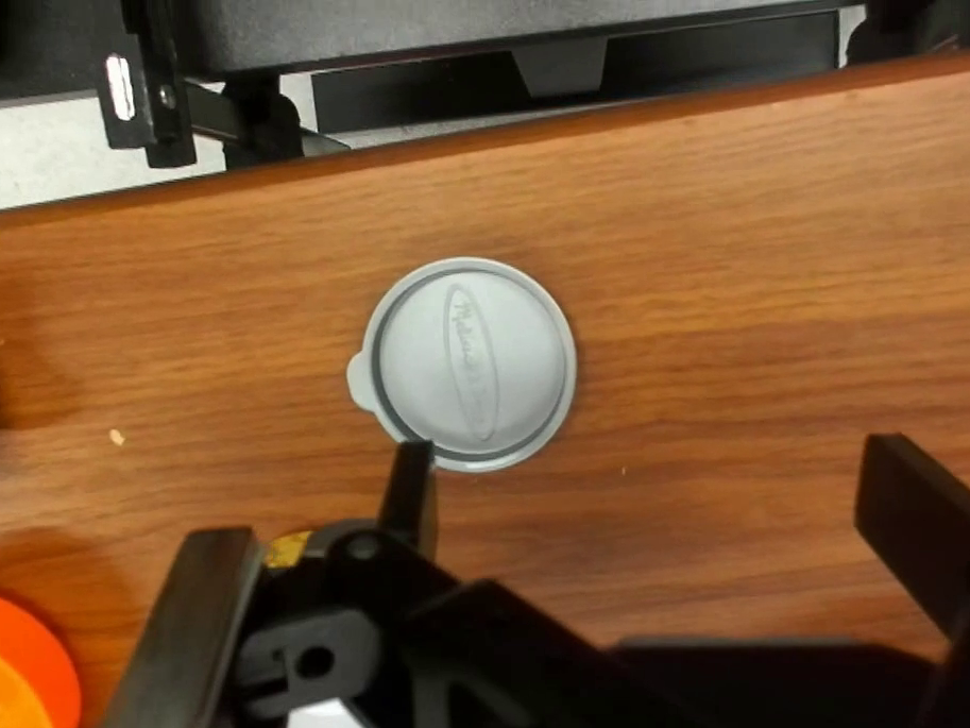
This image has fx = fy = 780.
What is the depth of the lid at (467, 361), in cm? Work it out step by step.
True span ≈ 6.4 cm
Opposite edges: (379, 305), (562, 421)
Span in the image = √((562 − 379)² + (421 − 305)²) = 217 px
Depth = focal length × true span / span in the image = 780 × 6.4 / 217 = 23.0 cm
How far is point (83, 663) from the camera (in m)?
0.277
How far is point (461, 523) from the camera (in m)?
0.250
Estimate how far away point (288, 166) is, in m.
0.235
